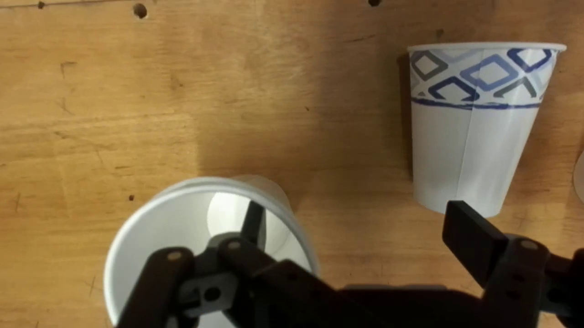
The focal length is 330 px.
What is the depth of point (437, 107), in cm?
18.3
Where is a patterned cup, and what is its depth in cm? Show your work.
Pixel: (456, 150)
Edges: (487, 42), (489, 216)
Size in the image = sqrt((489 - 487)**2 + (216 - 42)**2) = 174 px
Real size ~ 9.7 cm
Distance from the camera = focal length * real size / size in the image = 330 * 9.7 / 174 = 18.4 cm
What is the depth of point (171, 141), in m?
0.246
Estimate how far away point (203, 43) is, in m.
0.231
